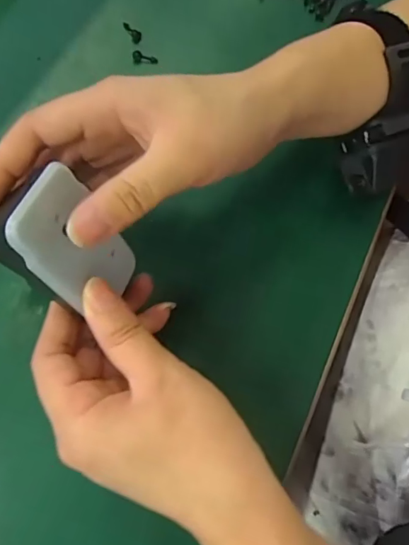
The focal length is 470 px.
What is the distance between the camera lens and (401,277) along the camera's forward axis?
33.3cm

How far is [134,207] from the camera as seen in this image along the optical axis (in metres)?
0.190

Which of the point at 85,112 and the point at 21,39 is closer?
the point at 85,112

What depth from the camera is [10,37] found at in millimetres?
319

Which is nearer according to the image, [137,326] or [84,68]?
[137,326]

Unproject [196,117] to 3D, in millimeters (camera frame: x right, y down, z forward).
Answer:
(-3, -64, 191)

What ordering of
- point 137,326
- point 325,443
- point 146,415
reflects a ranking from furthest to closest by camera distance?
point 325,443, point 137,326, point 146,415

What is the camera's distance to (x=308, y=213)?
31.3 cm

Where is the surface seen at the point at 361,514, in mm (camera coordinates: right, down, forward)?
(99, 152, 314)

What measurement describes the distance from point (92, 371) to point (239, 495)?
0.087m

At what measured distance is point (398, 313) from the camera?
0.318 metres

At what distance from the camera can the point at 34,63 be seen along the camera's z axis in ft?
1.015

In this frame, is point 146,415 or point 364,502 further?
point 364,502

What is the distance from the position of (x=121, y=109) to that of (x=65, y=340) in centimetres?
10.5

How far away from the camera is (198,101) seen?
0.196 metres

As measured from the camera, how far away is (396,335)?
1.020 ft

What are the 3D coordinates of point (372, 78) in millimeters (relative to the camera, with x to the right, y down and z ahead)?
(87, -101, 241)

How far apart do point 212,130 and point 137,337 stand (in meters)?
0.093

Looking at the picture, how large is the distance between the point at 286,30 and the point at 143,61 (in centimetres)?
11.7

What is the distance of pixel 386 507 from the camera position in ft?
0.978

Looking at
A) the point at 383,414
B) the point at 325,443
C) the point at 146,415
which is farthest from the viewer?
the point at 325,443

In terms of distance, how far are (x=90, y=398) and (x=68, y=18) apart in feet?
0.917

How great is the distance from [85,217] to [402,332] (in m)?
0.221
